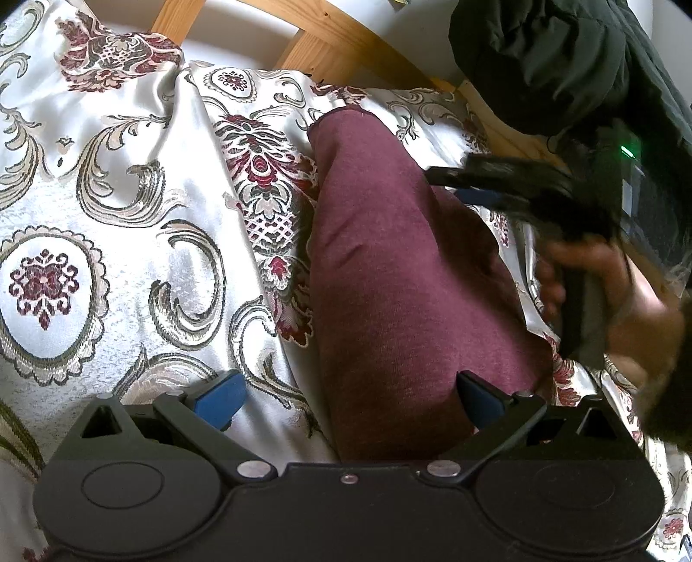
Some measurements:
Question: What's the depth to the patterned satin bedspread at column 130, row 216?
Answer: 13.6 centimetres

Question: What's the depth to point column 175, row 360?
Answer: 12.3 centimetres

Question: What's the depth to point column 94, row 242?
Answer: 11.3 centimetres

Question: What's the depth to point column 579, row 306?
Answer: 19.0 centimetres

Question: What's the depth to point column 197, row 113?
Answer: 18.2 centimetres

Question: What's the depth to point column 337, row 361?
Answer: 15.0 centimetres

